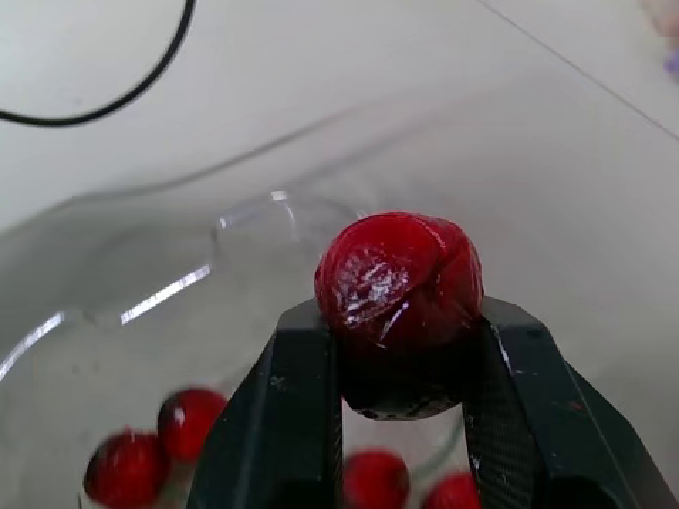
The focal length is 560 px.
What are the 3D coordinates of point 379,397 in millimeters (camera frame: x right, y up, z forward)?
(6, -21, 82)

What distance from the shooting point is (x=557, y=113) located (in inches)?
12.43

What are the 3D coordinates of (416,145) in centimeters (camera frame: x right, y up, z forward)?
(4.4, 6.2, 31.9)

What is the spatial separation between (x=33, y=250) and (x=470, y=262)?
12.29 inches

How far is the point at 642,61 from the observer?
32.8 centimetres

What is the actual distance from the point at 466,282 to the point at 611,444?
0.029m

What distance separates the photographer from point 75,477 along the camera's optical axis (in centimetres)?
23.7

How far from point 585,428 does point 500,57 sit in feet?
1.098

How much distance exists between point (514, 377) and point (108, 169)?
0.337 metres

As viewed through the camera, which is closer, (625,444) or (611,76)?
(625,444)

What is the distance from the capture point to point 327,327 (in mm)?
79

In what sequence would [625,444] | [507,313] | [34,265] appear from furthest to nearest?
[34,265], [507,313], [625,444]

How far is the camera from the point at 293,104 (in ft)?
1.179

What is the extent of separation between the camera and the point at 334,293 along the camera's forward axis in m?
0.081

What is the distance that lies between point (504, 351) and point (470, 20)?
36.2 centimetres

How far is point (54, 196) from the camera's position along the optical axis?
0.348 meters

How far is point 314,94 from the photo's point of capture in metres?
0.362

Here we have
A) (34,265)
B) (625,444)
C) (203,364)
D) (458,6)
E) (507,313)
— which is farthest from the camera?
(458,6)

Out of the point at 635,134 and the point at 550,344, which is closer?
the point at 550,344

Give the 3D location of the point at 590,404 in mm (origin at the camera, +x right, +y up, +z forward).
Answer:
(30, -18, 64)

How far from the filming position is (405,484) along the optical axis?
7.63 inches

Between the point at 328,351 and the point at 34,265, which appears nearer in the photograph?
the point at 328,351

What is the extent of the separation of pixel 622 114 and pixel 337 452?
306mm
